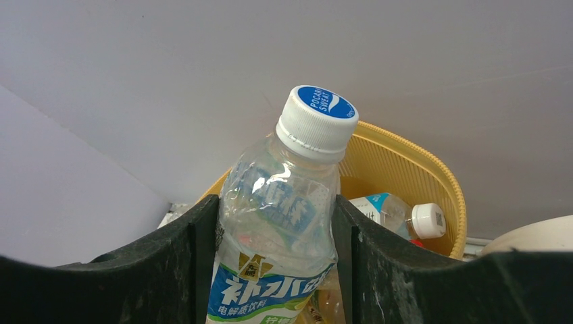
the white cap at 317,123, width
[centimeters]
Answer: 3.2
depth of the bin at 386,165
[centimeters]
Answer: 29.2
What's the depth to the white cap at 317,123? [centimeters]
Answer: 12.1
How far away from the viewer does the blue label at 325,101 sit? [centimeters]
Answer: 13.0
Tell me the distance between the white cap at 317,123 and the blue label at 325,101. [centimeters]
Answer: 1.5
